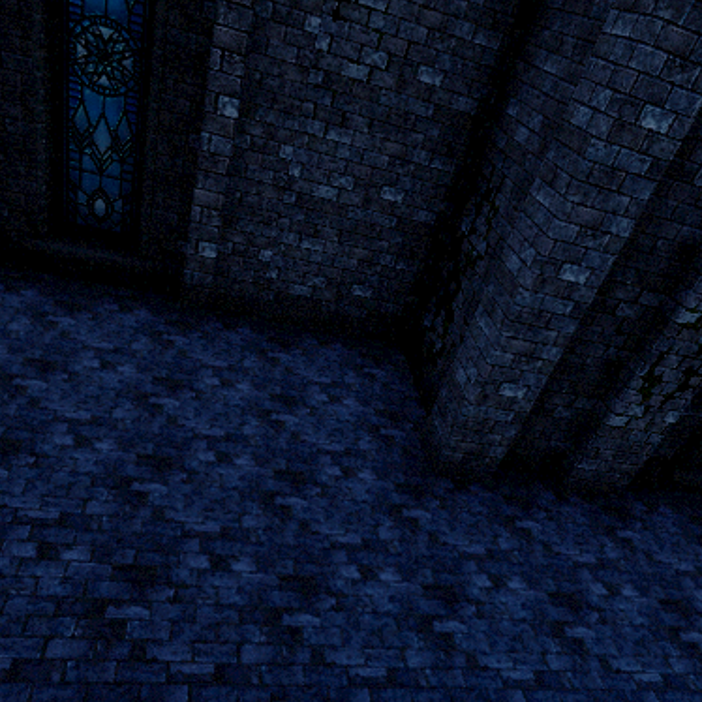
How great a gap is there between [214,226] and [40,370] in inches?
123

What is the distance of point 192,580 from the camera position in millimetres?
5276

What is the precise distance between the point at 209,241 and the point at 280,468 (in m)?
3.77

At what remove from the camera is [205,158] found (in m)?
8.37

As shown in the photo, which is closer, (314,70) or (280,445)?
(280,445)

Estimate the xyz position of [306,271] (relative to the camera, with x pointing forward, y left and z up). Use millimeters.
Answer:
(9466, 683, 1162)

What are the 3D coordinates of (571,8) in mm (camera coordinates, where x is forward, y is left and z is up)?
(7091, -2408, 3675)

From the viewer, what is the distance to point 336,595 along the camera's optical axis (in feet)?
18.2

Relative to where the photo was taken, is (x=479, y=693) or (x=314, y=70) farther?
(x=314, y=70)

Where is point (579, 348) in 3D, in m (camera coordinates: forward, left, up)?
(7.18, -2.70, -0.01)

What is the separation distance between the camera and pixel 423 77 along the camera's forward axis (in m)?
8.30

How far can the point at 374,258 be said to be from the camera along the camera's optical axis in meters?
9.51

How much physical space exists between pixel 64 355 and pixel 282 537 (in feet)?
12.4

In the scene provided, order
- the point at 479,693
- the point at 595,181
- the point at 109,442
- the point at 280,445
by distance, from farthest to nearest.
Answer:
the point at 280,445 > the point at 109,442 > the point at 595,181 > the point at 479,693

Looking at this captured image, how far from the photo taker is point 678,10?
16.9ft

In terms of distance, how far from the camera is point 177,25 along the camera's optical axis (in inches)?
307

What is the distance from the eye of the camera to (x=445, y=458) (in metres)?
7.44

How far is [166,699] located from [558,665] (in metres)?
3.70

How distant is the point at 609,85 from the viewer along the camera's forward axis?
18.4 ft

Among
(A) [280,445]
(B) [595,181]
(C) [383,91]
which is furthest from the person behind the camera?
(C) [383,91]

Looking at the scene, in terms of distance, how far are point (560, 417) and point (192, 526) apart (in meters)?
4.78

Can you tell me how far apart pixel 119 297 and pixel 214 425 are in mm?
3117

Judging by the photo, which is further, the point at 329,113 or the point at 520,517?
the point at 329,113
